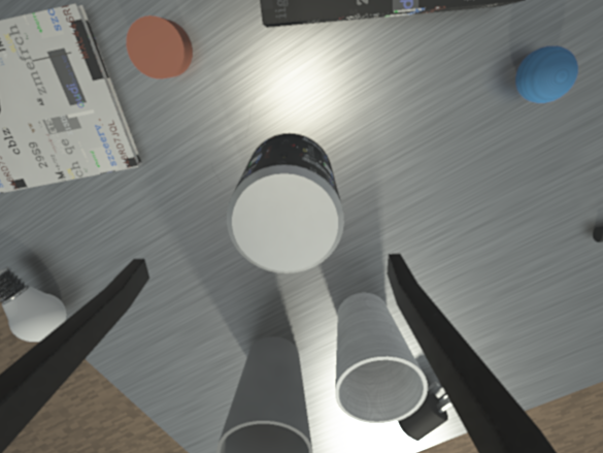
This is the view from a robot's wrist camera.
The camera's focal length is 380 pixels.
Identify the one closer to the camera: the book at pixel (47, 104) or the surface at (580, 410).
book at pixel (47, 104)
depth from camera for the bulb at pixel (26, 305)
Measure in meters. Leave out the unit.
0.35
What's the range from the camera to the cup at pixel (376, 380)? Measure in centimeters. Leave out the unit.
35
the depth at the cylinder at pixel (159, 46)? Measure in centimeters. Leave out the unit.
27
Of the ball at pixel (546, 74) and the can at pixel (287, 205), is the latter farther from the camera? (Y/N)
N
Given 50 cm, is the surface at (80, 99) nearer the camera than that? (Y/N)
Y
